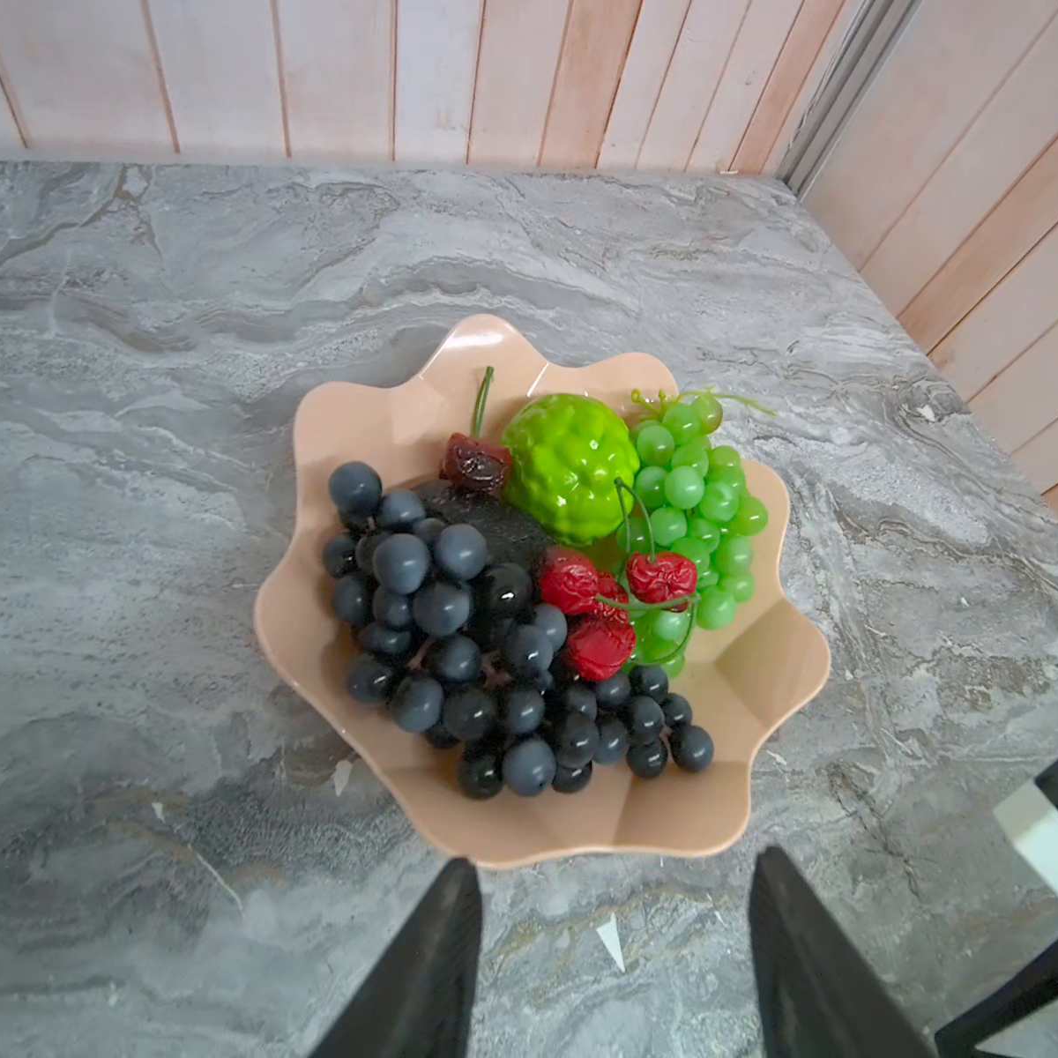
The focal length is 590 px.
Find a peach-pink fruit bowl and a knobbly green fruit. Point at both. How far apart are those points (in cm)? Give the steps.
Peach-pink fruit bowl: pixel (756, 664), depth ≈ 29.3 cm
Knobbly green fruit: pixel (572, 468), depth ≈ 26.9 cm
Gap across the image ≈ 12.4 cm
Depth gap = 29.3 - 26.9 = 2.4 cm
Distance = √(gap across the image² + depth gap²) = √(12.4² + 2.4²) = 12.6 cm
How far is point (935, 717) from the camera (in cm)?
38.1
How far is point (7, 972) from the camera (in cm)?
18.9
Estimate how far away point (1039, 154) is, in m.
0.554
